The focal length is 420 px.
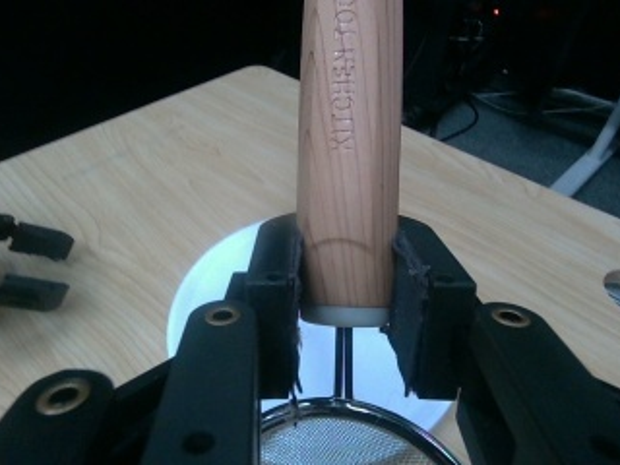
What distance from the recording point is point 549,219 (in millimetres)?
391

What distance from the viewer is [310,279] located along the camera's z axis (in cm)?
9.5

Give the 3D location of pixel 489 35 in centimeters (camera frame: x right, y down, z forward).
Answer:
(69.1, -76.0, 163.2)

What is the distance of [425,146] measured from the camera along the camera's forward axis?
1.570 ft

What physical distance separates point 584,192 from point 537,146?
265mm

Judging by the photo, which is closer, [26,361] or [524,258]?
[26,361]

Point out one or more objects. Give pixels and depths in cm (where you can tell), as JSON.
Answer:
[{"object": "mesh bowl", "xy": [345, 440]}, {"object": "handle", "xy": [351, 146], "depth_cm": 9.2}]

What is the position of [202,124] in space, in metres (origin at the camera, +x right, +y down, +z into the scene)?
(-0.133, -0.133, 0.516)

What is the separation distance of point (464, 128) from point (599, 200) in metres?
0.508

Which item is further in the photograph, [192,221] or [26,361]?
[192,221]

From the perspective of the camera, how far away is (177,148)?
1.566ft

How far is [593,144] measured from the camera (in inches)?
53.42

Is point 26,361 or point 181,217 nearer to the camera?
point 26,361

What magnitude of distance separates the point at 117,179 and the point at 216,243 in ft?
0.492

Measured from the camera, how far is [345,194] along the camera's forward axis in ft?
0.302

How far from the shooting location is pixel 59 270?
1.128 ft

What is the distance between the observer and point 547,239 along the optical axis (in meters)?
0.372

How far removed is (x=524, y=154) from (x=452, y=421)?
1401mm
